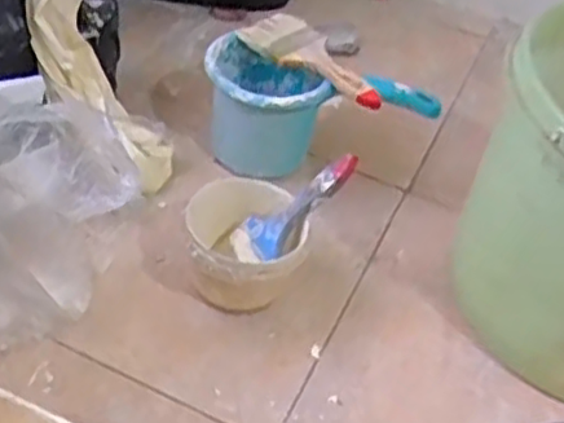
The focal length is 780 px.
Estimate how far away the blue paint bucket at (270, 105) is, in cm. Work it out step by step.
Edge pixels: (204, 59), (317, 117)
Physical span across the line of sight ~ 14.6 cm
Span in the image = sqrt((317 - 204)**2 + (117 - 59)**2) = 127 px
Depth = focal length * physical span / span in the image = 780 * 14.6 / 127 = 89.7 cm
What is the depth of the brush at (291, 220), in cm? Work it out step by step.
Edge pixels: (230, 247), (357, 165)
Physical span across the line of sight ~ 14.3 cm
Span in the image = sqrt((357 - 230)**2 + (247 - 165)**2) = 151 px
Depth = focal length * physical span / span in the image = 780 * 14.3 / 151 = 73.9 cm
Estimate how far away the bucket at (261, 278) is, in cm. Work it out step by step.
Edge pixels: (244, 177), (244, 312)
Physical span across the line of sight ~ 13.1 cm
Span in the image = 312 - 177 = 135 px
Depth = focal length * physical span / span in the image = 780 * 13.1 / 135 = 75.7 cm
